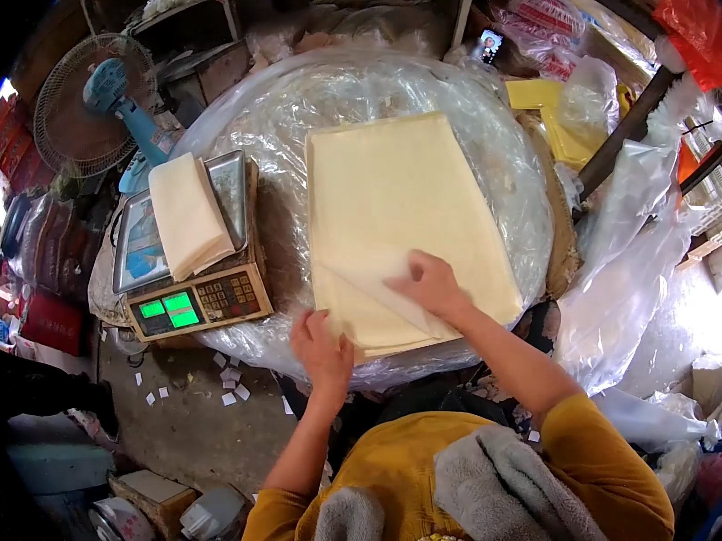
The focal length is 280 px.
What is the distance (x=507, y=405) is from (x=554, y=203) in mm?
416

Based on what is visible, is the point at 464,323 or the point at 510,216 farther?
the point at 510,216

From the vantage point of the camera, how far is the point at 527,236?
47.5 cm

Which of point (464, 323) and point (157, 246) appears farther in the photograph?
point (157, 246)

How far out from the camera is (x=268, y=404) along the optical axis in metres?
0.86

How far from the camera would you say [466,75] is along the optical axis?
593 millimetres

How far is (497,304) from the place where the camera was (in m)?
0.42

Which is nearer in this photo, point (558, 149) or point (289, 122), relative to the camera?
point (558, 149)

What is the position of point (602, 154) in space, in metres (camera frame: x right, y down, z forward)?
(0.450, -0.221, 0.339)

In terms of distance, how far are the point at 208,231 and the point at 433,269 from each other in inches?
12.93

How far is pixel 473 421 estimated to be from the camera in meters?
0.35

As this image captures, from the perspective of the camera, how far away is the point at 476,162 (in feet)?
1.85

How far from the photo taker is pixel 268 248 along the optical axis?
53.0cm

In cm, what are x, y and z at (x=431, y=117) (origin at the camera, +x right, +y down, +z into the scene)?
(15.9, -35.9, 56.7)

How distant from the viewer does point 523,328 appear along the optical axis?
501 millimetres

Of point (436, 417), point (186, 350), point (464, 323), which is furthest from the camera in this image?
point (186, 350)

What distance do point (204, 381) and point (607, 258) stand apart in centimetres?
121.9

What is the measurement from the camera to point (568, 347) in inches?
22.52

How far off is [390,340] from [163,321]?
17.11 inches

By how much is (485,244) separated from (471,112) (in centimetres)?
40.1

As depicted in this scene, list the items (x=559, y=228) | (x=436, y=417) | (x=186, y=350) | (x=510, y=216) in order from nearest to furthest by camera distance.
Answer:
(x=436, y=417) < (x=559, y=228) < (x=510, y=216) < (x=186, y=350)

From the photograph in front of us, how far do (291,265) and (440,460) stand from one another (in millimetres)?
411

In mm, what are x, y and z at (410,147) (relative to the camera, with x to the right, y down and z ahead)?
(103, -263, 547)
